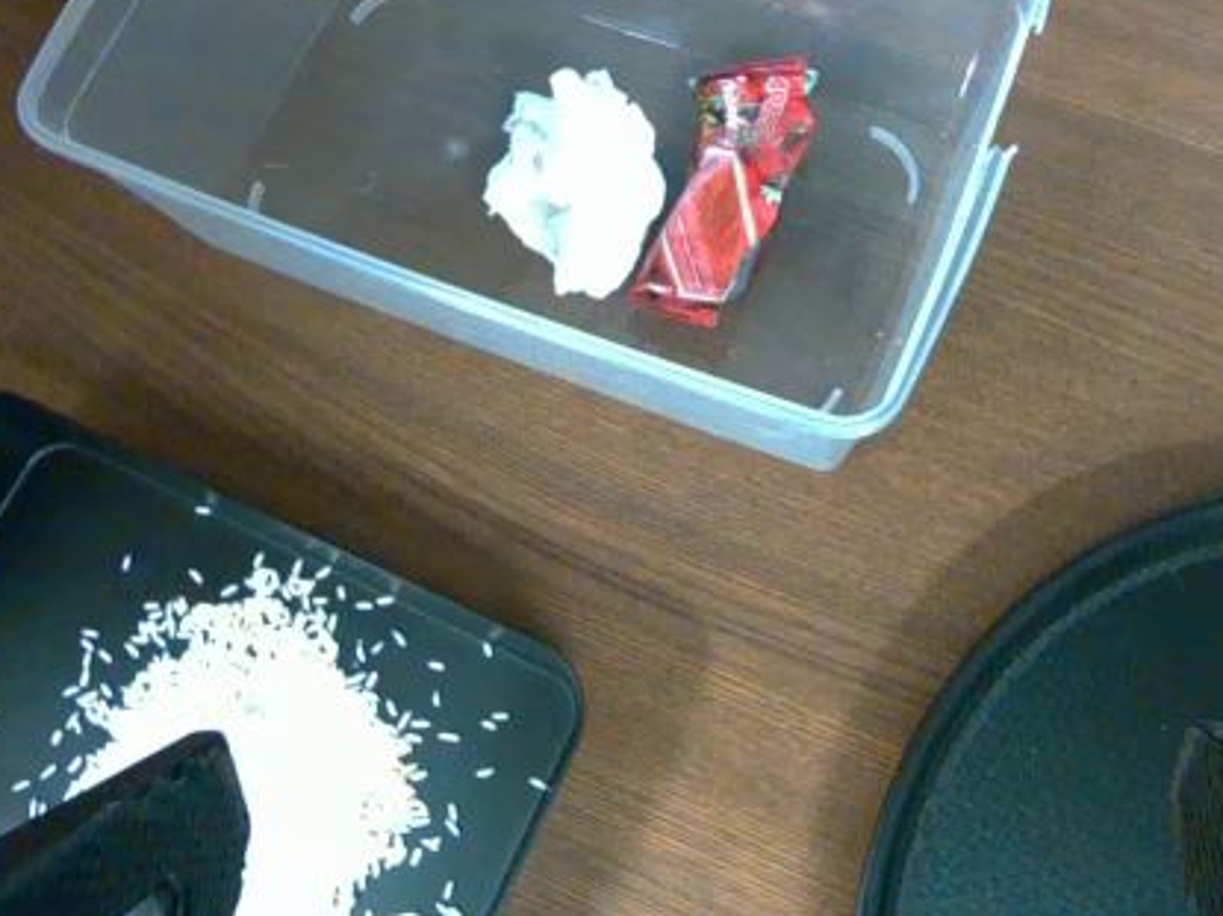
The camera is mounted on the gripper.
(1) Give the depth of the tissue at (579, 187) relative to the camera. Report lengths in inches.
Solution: 15 in
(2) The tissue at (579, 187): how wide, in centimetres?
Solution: 7 cm
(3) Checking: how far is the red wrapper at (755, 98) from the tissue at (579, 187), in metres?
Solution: 0.08 m
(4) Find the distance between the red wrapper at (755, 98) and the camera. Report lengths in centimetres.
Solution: 39 cm
